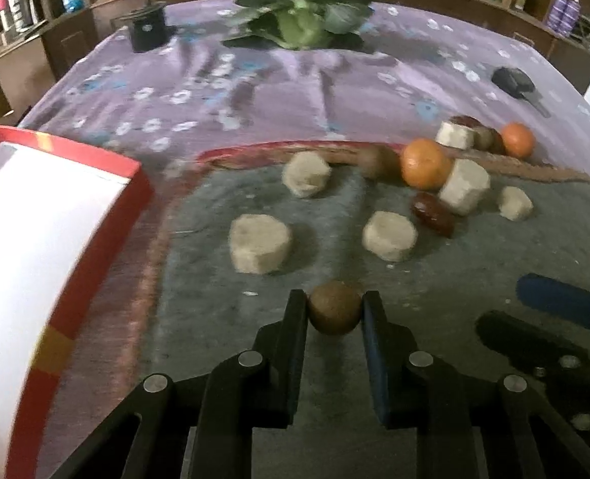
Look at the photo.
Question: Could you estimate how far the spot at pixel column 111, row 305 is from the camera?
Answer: About 154 mm from the camera.

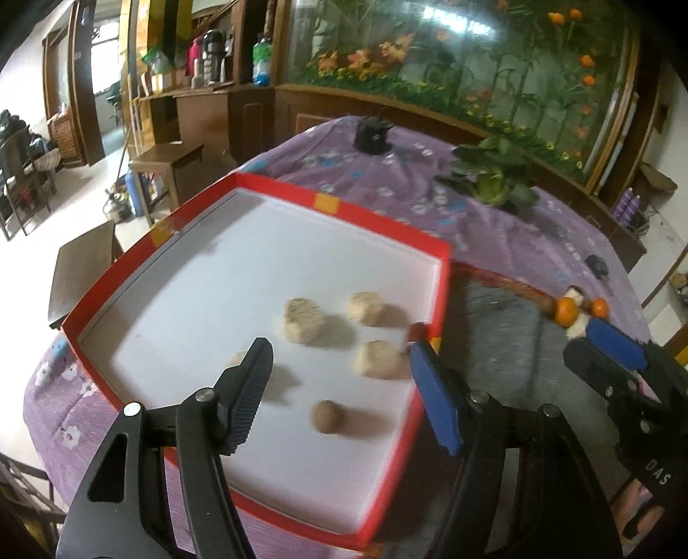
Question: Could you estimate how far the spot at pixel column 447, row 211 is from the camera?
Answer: About 345 mm from the camera.

